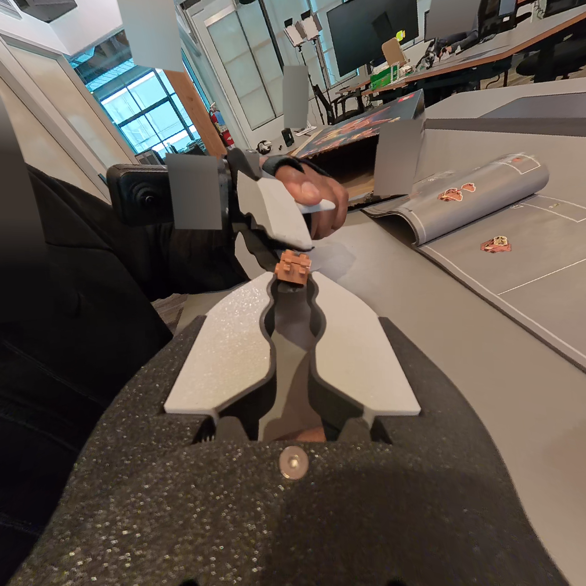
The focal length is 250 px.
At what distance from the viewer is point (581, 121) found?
1.061 ft

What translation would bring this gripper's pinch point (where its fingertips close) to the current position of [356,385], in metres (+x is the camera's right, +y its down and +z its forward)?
(0.018, 0.036, -0.074)

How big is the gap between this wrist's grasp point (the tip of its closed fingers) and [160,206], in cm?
13.9

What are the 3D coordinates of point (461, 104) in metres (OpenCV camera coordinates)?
(0.405, -0.454, 0.592)

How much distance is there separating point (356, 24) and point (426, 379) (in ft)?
20.69

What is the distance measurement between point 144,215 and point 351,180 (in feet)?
1.35

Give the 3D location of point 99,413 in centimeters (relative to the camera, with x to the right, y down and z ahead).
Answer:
(-15.8, 9.9, 20.1)

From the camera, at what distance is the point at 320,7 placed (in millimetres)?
4664

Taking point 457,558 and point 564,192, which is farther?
point 564,192

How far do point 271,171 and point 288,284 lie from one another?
0.10m

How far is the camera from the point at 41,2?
8.564 ft

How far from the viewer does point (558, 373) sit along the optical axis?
0.454ft

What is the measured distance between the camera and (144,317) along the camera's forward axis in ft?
0.98

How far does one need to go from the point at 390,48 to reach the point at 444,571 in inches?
152.31

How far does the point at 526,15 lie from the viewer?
3.42 meters

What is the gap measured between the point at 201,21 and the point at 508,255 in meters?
6.66

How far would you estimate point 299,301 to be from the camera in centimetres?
27.8

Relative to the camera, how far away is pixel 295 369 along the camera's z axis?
0.21 meters

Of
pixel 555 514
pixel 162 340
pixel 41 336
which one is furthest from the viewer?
pixel 162 340

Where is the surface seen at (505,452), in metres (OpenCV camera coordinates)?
(0.107, 0.080, 0.123)

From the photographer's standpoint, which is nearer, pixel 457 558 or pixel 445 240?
pixel 457 558

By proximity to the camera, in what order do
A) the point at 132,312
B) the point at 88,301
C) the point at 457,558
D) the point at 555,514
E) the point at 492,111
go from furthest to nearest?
the point at 492,111 > the point at 132,312 > the point at 88,301 > the point at 555,514 > the point at 457,558

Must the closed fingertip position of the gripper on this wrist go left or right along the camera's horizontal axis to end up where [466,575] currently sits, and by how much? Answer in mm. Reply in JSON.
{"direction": "right", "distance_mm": 27}

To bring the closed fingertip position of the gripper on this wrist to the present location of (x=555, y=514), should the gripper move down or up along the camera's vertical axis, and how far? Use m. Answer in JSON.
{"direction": "down", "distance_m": 0.103}

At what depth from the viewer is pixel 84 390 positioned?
0.643 feet

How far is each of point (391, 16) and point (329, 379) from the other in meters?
6.56

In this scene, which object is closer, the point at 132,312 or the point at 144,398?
the point at 144,398
